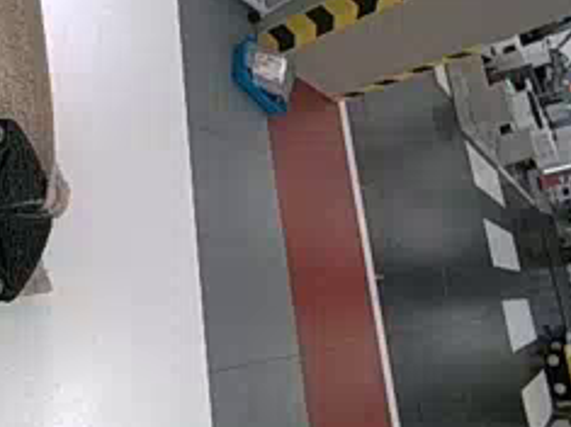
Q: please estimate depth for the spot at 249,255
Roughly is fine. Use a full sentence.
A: The range from the camera to the spot at 249,255 is 1.9 metres.
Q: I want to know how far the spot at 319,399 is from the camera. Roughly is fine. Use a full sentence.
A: Measured from the camera, the spot at 319,399 is 2.2 metres away.
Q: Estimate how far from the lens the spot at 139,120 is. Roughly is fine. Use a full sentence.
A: The estimated depth of the spot at 139,120 from the camera is 0.4 metres.
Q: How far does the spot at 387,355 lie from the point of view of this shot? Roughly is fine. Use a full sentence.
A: The camera is separated from the spot at 387,355 by 2.9 metres.
